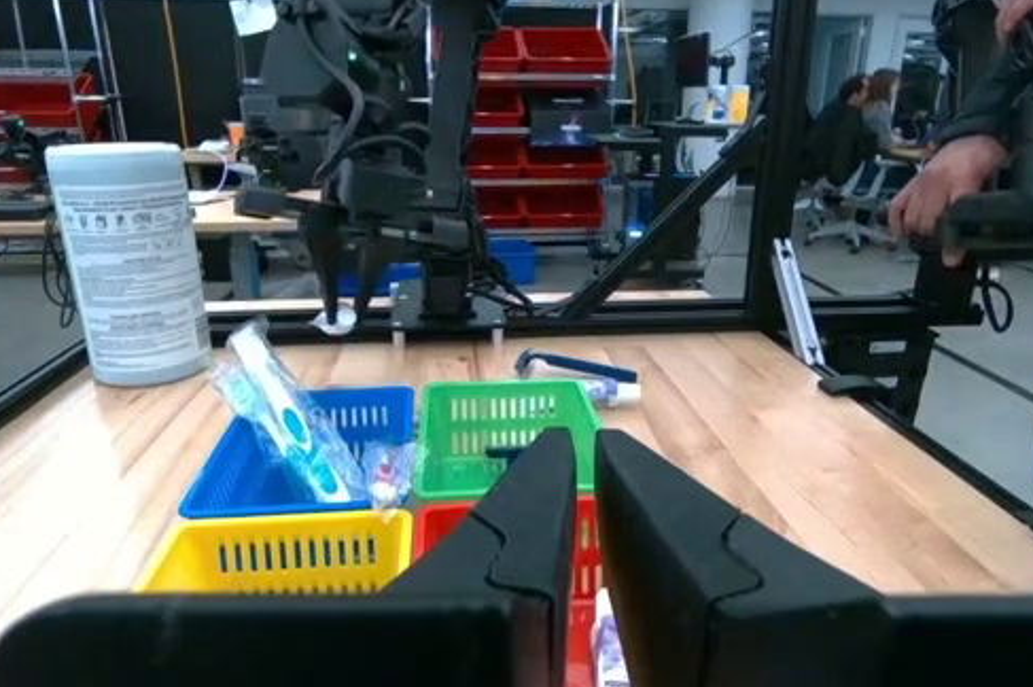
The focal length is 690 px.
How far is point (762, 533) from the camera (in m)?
0.071
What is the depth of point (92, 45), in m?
3.710
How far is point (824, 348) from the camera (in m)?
0.791
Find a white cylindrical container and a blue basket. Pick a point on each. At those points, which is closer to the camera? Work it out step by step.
White cylindrical container: pixel (119, 183), depth ≈ 57.4 cm
Blue basket: pixel (247, 486), depth ≈ 39.3 cm
Comparison: 39.3 < 57.4
Closer to the camera: blue basket
